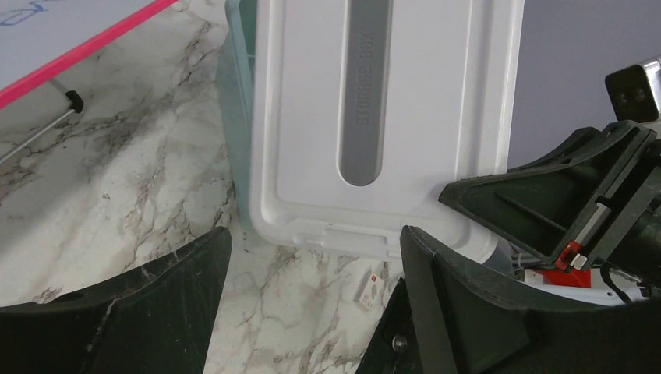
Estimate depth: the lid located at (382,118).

That's 0.266 m.

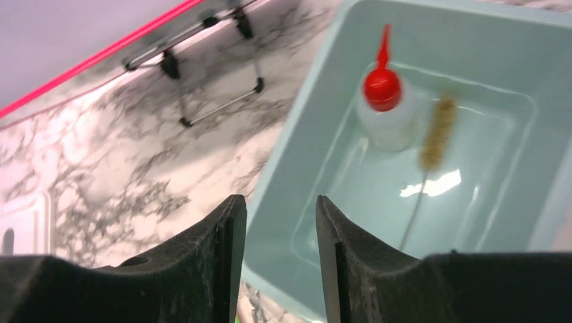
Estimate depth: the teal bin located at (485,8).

That's 0.235 m.

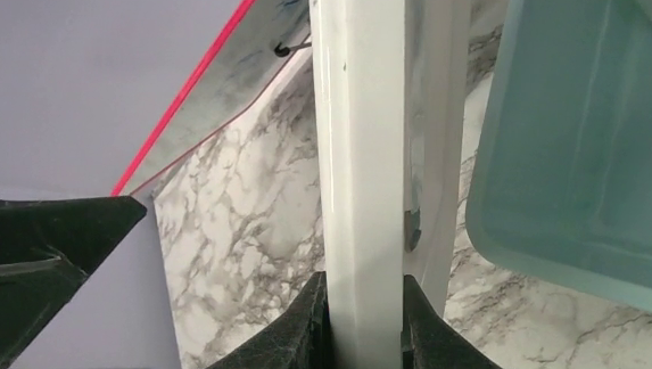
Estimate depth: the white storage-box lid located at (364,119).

That's 0.086 m.

